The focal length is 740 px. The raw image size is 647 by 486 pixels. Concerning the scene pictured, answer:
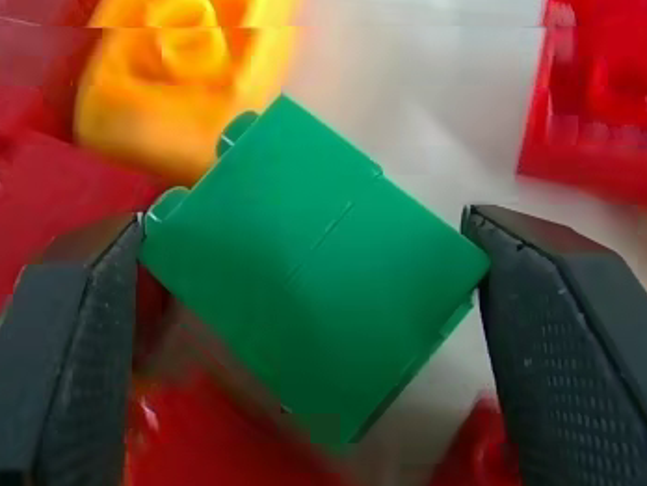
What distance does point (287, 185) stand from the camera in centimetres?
10.1

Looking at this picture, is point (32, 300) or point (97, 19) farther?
point (97, 19)

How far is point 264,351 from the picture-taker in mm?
98

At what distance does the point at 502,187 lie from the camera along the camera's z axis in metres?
0.130

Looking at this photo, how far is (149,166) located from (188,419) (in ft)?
0.143

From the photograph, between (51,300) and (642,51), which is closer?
(51,300)

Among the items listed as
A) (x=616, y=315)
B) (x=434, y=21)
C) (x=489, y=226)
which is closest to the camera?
(x=616, y=315)

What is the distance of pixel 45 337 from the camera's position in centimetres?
6.9

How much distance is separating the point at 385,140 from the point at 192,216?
0.048 m

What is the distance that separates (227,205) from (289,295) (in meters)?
0.015

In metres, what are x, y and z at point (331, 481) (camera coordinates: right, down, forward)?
(0.001, 0.031, 0.098)

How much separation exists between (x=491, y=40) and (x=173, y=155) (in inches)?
2.60

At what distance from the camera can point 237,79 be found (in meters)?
0.123

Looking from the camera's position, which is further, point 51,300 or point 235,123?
point 235,123

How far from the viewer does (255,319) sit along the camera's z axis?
0.098m

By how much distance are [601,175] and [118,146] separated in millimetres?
80

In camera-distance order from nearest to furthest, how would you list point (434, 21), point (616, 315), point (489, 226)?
point (616, 315) < point (489, 226) < point (434, 21)

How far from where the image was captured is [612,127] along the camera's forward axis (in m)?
0.116

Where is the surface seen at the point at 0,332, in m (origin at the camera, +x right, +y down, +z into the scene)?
(-0.031, 0.009, 0.070)

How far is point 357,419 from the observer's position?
9.6 cm

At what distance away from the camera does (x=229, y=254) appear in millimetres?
100

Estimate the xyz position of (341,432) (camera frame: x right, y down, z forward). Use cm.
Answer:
(0.2, 2.4, 9.6)
